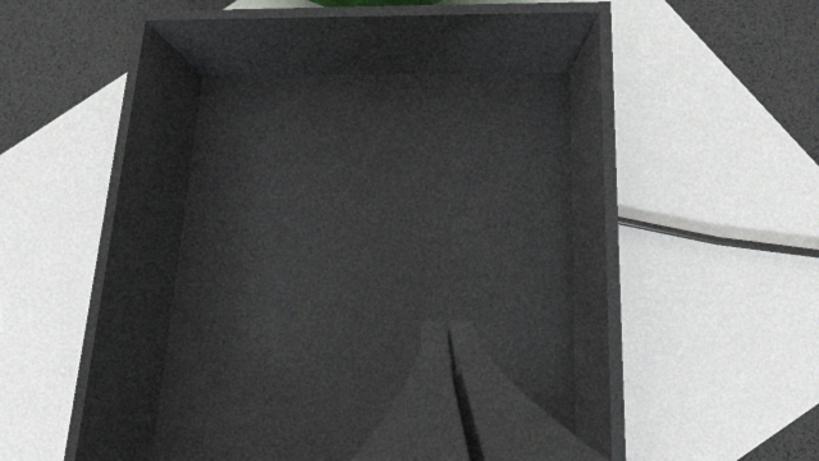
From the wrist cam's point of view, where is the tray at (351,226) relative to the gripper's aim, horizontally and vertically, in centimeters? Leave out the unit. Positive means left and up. [3.7, 0.2]
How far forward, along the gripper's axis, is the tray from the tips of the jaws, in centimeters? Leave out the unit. 9.4
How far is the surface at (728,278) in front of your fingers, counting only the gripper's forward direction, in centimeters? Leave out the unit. 6.9
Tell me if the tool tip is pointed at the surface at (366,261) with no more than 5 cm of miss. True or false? true
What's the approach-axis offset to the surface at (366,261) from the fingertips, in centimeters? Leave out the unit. 8.5
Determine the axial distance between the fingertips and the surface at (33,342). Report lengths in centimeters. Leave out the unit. 8.4
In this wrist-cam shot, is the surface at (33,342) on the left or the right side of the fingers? left
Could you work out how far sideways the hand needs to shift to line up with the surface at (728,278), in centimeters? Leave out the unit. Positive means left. -12.7
